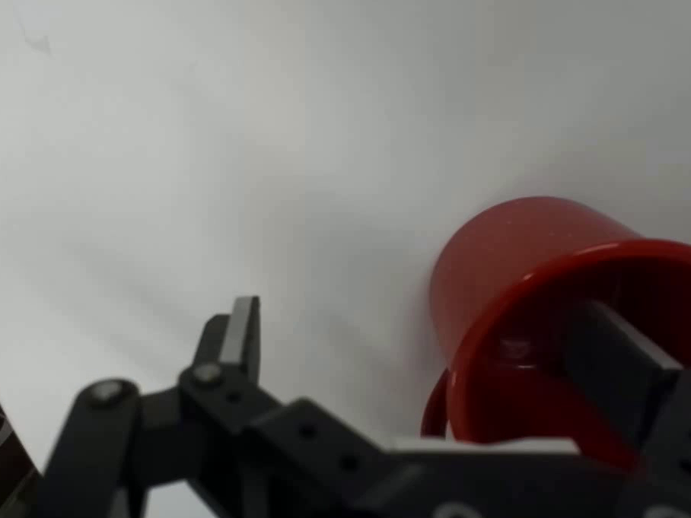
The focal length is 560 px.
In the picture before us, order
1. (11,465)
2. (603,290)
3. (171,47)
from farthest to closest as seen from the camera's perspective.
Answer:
(11,465)
(603,290)
(171,47)

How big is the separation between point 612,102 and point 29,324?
0.27m

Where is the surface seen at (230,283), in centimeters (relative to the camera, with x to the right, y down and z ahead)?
(-5.2, 1.1, 24.8)

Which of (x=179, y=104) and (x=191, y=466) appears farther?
(x=179, y=104)

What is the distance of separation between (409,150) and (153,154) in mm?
106

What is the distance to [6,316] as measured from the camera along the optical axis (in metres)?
0.26

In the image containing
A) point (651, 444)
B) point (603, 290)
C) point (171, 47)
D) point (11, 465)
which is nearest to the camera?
point (651, 444)

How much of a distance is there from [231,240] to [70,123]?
82 mm

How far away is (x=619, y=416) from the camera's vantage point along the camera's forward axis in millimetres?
140

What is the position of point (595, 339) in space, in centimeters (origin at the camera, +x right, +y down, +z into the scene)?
(6.5, 2.1, 15.1)

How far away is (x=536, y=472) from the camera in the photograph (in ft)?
0.32

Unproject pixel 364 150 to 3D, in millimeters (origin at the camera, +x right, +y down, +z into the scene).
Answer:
(8, -44, 227)

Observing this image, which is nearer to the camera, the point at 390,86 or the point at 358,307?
the point at 390,86

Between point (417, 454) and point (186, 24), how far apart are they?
0.603 feet

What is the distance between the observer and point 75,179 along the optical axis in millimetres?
233

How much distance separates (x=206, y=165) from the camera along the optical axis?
0.754ft

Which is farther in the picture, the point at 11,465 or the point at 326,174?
the point at 11,465

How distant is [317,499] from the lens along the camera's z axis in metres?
0.09

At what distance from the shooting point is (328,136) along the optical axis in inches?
8.86

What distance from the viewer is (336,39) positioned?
21.3 centimetres

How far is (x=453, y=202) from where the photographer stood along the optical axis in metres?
0.23

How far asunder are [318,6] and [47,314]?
0.603 feet

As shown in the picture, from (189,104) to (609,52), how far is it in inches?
6.33
